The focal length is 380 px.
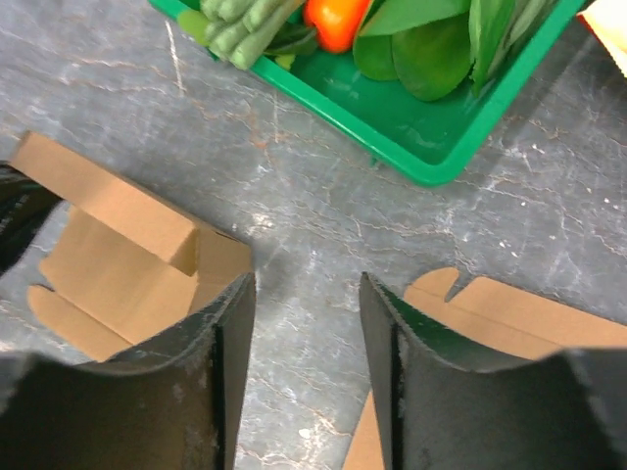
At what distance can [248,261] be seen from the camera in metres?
0.281

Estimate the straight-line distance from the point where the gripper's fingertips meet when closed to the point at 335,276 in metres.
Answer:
0.133

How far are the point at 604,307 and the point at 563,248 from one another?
0.047 metres

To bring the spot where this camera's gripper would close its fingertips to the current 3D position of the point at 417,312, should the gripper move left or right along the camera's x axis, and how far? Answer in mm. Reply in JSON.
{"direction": "right", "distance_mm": 31}

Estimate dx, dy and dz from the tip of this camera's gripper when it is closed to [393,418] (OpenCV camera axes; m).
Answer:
(0.022, 0.026, -0.056)

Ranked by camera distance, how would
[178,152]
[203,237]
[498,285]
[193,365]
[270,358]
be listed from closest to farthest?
[193,365], [203,237], [498,285], [270,358], [178,152]

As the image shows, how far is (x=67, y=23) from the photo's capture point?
329 mm

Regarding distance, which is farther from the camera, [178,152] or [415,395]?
[178,152]

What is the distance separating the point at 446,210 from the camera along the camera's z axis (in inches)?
10.86

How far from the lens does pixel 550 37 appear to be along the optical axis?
8.64 inches

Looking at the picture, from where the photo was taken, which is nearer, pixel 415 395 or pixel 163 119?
pixel 415 395

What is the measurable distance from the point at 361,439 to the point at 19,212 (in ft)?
0.862

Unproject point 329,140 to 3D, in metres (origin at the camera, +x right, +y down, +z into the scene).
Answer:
(0.014, -0.072, 0.291)

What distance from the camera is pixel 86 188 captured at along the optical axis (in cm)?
21.3

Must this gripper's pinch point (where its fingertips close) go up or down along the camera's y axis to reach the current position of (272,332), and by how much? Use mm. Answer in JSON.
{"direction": "down", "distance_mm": 53}

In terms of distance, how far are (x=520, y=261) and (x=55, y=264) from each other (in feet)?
1.163

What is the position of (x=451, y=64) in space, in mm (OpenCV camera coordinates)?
(97, -120, 266)

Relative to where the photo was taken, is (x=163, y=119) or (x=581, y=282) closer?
(x=581, y=282)

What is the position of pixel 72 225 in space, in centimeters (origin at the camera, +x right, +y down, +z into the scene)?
(-19.2, -0.8, 30.6)

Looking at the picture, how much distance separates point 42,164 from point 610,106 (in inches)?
14.85

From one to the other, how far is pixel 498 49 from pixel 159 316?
29.3 cm

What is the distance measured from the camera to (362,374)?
0.271 meters

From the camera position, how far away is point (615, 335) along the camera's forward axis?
0.824ft

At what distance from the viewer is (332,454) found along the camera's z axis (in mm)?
267

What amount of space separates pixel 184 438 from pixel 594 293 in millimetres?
289

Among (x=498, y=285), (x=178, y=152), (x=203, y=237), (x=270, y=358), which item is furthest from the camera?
(x=178, y=152)

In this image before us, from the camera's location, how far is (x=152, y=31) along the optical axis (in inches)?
12.54
